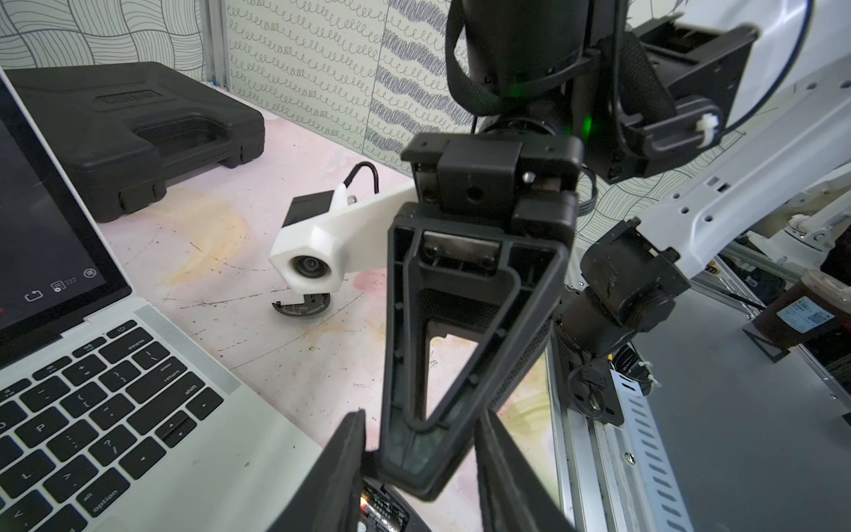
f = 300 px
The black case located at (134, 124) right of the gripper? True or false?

false

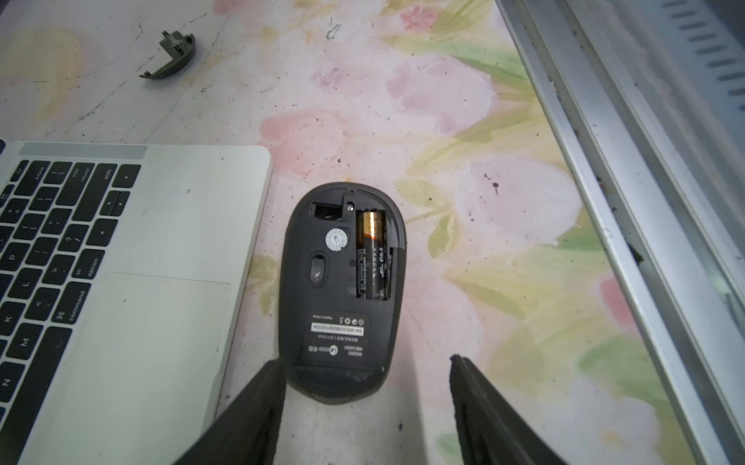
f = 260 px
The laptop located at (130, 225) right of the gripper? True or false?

false

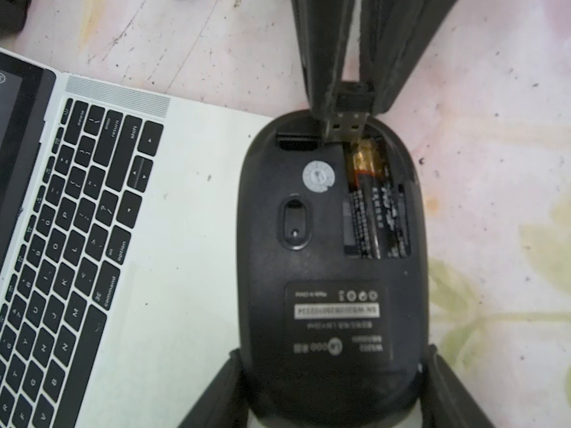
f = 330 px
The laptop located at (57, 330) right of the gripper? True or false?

false

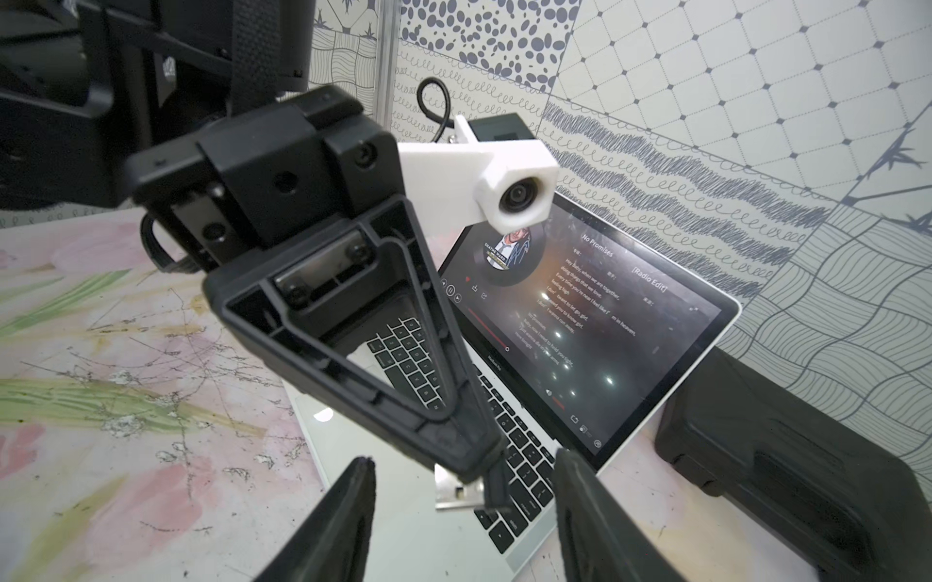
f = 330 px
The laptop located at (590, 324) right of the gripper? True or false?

true

